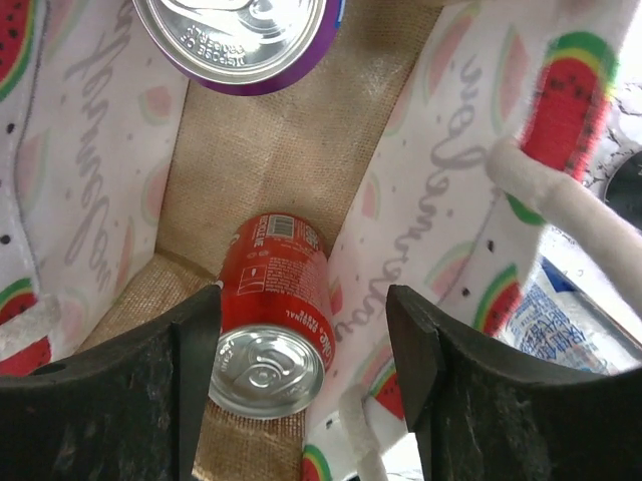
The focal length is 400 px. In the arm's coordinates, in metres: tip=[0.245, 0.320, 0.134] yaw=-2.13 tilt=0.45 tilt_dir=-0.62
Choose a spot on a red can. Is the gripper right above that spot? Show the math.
Red can: pixel (273, 326)
Where the gripper would land: (304, 195)
Gap right in the image ≈ -0.013 m
Gap up in the image ≈ -0.021 m
Image right, in the arm's axes = (cos(yaw), sin(yaw)) = (cos(-2.13), sin(-2.13)) = (-0.531, -0.848)
Image up, in the arm's axes = (-sin(yaw), cos(yaw)) = (0.848, -0.531)
Move = gap right · image right + gap up · image up = -0.013 · (-0.531, -0.848) + (-0.021) · (0.848, -0.531) = (-0.011, 0.022) m
Goal = tip + move = (0.245, 0.320) + (-0.011, 0.022) = (0.234, 0.342) m
Distance to move = √((-0.011)² + 0.022²) = 0.025 m
Lined up (within 0.02 m)? 0.025 ≥ 0.02, so no
